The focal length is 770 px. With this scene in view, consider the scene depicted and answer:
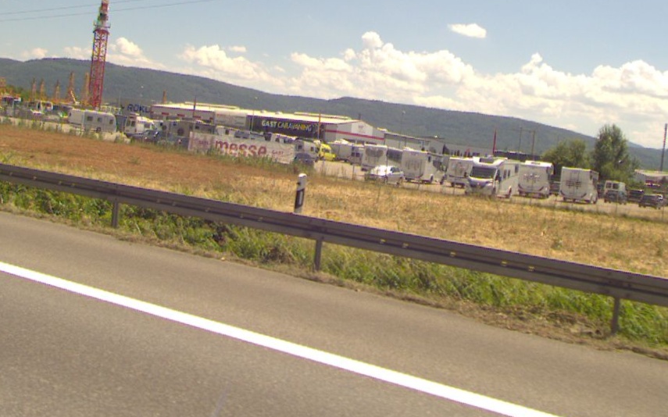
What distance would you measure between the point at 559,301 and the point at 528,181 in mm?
57161

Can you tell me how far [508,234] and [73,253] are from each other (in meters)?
13.3

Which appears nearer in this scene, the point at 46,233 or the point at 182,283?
the point at 182,283

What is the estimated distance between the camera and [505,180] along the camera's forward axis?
183 ft

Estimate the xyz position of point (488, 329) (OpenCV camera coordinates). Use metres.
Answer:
(1.67, 1.25, 8.45)

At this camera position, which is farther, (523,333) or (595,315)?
(595,315)

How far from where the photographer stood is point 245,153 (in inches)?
2316

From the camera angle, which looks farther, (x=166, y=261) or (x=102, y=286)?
(x=166, y=261)

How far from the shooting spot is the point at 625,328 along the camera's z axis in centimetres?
1036

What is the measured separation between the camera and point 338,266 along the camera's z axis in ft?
42.6

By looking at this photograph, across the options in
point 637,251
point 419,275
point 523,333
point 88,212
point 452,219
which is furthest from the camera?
point 452,219

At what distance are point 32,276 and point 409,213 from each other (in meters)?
17.5

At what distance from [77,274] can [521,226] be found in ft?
56.5

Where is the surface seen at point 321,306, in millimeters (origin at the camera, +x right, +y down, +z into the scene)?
(-143, 1017, 8464)

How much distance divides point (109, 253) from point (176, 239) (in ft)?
7.01

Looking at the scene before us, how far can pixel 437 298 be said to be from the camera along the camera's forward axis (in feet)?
33.1

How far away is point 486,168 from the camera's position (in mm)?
54872

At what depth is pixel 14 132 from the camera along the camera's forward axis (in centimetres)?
4665

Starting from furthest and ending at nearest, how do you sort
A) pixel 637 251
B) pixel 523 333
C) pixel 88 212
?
pixel 637 251 > pixel 88 212 > pixel 523 333

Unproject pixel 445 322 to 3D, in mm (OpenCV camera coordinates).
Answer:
(1200, 1182, 8431)

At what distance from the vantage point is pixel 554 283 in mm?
9175

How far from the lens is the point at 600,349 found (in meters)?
8.11

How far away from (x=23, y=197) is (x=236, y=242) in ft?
17.9
